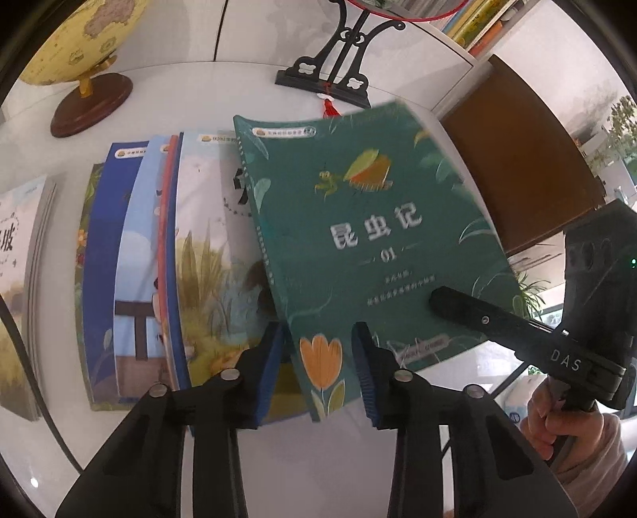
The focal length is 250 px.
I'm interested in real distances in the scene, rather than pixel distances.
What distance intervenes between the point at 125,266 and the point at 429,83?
0.595m

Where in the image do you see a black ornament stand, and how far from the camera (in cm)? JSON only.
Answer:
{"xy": [331, 76], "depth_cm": 28.8}

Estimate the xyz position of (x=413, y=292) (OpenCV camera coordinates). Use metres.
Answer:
(0.065, 0.018, 0.154)

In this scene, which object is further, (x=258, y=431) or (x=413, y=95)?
(x=413, y=95)

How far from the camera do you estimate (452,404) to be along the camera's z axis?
6.2cm

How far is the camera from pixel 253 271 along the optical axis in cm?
15.2

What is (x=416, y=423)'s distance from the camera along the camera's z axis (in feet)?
0.178

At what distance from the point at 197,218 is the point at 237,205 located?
3.0cm

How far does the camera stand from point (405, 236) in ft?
0.549

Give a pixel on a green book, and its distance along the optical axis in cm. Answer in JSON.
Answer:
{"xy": [358, 223], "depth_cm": 16.8}

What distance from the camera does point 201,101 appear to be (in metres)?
0.231

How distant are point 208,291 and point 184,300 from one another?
0.016 m

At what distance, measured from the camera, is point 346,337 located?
14.0 centimetres

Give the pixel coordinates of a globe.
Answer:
(80, 40)

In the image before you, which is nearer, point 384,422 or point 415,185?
point 384,422

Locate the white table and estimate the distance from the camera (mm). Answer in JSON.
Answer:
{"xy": [223, 96], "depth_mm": 245}

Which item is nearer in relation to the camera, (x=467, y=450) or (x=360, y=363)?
(x=467, y=450)

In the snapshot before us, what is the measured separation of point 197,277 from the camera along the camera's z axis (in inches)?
5.31

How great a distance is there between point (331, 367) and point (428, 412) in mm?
76

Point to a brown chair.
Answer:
(518, 159)

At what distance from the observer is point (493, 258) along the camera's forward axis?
0.462ft

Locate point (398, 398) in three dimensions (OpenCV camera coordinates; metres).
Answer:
(0.027, 0.043, 0.068)
